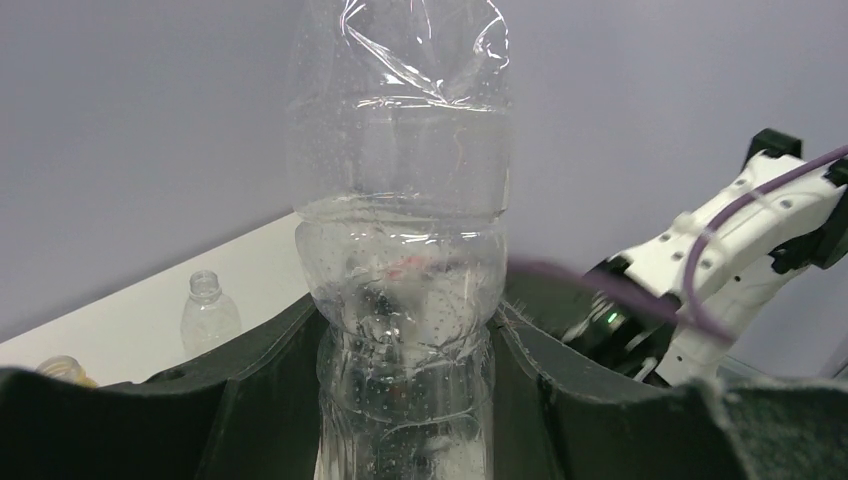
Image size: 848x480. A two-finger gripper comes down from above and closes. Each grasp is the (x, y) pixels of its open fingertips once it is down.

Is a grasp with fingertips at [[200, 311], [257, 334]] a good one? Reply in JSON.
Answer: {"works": false, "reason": "finger_hits_object"}

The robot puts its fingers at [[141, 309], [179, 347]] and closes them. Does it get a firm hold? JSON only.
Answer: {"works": false, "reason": "misses"}

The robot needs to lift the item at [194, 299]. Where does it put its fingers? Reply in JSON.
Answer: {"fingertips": [[175, 321], [238, 286]]}

